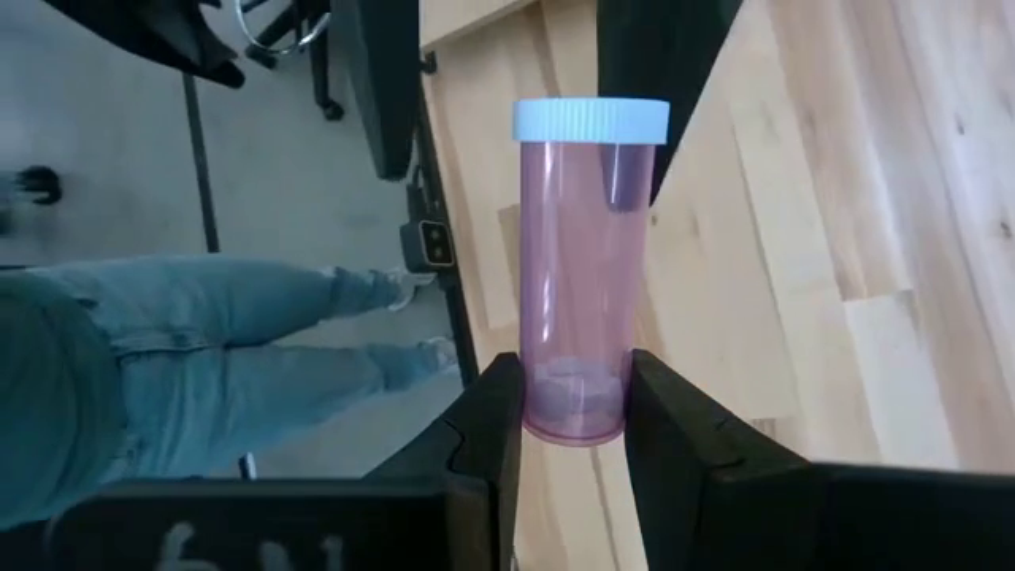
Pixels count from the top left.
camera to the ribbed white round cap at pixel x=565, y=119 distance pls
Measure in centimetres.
8.0 cm
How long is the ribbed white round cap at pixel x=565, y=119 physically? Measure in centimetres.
2.5 cm
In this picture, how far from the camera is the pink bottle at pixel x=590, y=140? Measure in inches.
3.2 in
